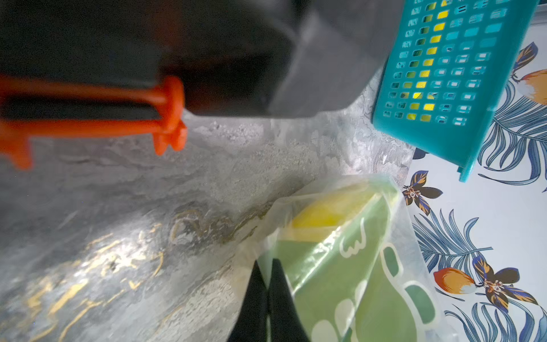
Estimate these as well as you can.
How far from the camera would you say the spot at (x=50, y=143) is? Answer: 65mm
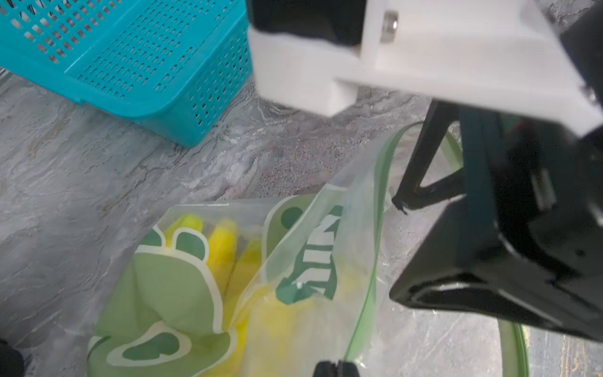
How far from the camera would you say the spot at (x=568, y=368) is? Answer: 235mm
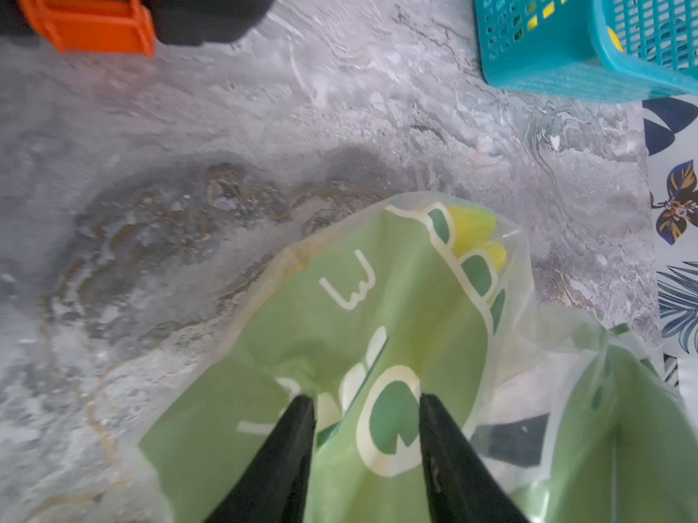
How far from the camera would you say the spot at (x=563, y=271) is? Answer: 335mm
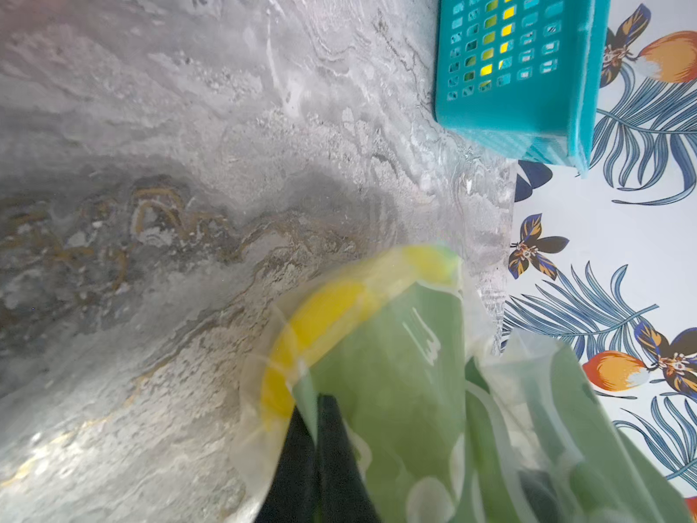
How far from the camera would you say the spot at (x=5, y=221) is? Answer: 70mm
